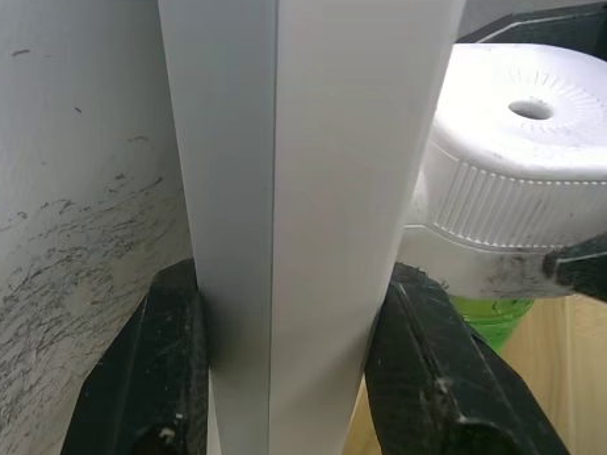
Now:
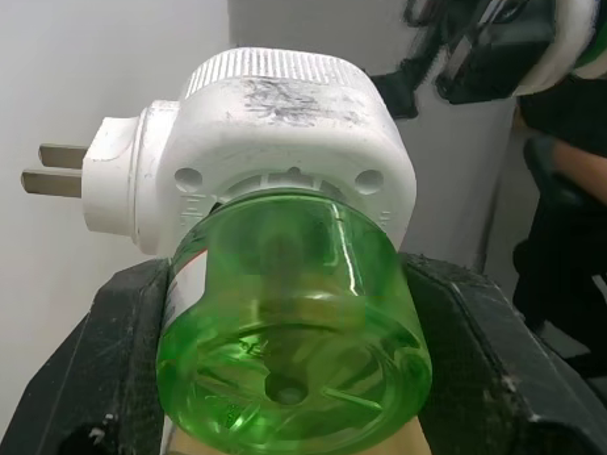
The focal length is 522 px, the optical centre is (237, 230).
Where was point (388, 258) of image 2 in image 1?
on the gripper
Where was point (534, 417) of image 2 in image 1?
on the gripper
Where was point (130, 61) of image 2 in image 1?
out of view
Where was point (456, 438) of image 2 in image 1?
on the gripper
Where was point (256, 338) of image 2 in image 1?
out of view
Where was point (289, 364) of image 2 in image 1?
out of view
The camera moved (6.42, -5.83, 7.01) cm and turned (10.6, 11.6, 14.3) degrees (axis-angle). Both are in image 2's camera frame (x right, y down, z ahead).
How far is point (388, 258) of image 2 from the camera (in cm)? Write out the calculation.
Match in image 1: it moves with the camera, so can't triangulate
Estimated depth ~ 8.1 cm
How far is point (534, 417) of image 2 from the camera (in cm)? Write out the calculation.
Match in image 1: it moves with the camera, so can't triangulate
Estimated depth ~ 5.6 cm
